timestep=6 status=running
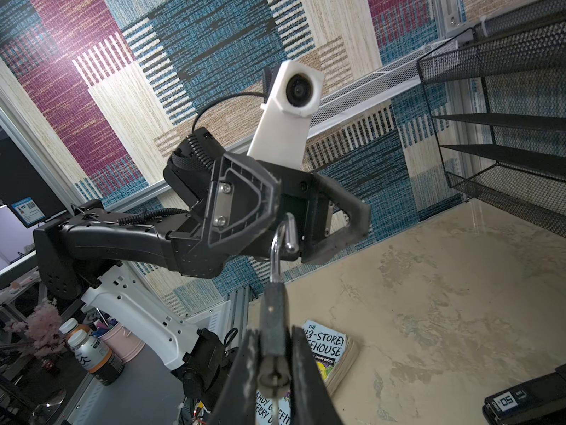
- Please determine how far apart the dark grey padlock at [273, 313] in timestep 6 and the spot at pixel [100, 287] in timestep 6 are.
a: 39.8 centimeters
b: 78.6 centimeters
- a
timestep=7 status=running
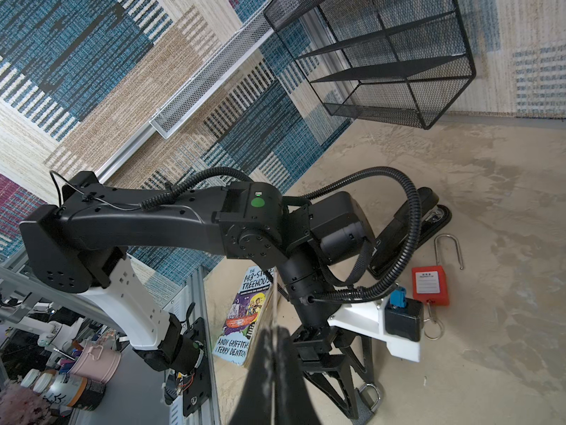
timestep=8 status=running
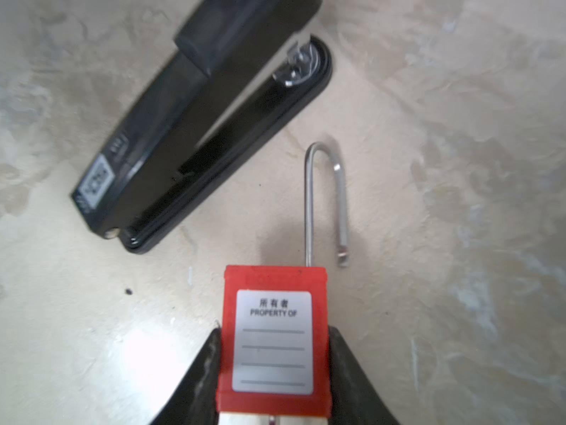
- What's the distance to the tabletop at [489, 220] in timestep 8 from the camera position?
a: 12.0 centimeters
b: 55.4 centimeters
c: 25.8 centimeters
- a
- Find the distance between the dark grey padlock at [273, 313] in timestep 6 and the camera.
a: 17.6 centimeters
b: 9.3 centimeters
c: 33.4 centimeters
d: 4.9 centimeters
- b
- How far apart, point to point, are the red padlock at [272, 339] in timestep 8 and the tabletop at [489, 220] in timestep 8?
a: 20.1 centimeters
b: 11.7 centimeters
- b
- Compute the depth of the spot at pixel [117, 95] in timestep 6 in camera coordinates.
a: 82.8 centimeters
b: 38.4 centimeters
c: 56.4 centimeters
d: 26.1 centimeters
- c
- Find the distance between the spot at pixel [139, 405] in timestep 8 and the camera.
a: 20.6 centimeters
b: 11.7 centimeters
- b
